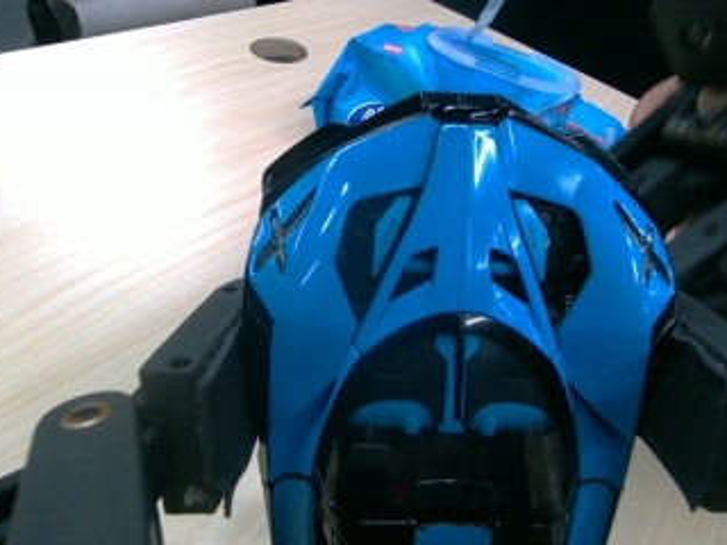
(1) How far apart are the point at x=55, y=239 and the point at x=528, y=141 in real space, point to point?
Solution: 259 mm
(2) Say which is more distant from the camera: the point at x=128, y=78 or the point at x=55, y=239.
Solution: the point at x=128, y=78
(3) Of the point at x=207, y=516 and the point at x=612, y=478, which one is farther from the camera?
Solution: the point at x=207, y=516
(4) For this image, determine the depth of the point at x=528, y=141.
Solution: 69 mm
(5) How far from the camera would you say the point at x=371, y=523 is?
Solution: 74 mm
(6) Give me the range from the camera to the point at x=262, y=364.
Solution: 77 mm
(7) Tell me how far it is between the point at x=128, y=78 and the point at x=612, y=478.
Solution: 400 mm
